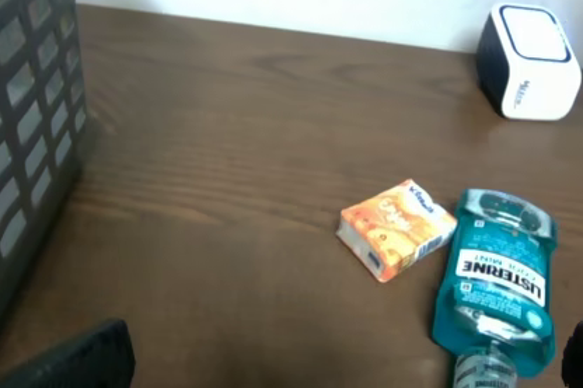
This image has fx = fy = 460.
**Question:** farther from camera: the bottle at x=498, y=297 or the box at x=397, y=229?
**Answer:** The box.

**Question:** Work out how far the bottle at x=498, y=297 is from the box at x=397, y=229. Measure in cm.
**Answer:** 8.0 centimeters.

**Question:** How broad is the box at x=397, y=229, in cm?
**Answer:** 7.3 centimeters.

